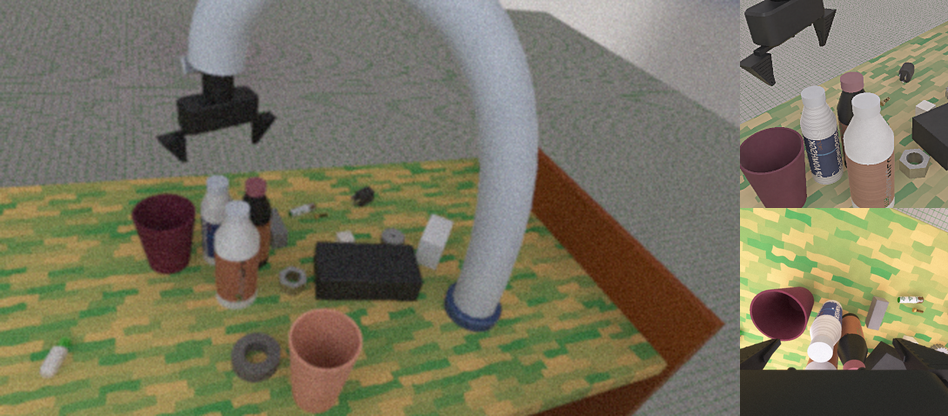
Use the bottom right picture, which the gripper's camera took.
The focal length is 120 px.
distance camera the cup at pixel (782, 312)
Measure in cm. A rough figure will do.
24 cm

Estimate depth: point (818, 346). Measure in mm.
137 mm

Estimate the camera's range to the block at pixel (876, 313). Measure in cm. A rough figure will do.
24 cm

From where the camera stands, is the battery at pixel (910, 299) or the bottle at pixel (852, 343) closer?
The bottle

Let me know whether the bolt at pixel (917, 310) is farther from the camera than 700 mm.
No

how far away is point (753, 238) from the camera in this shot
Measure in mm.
224 mm

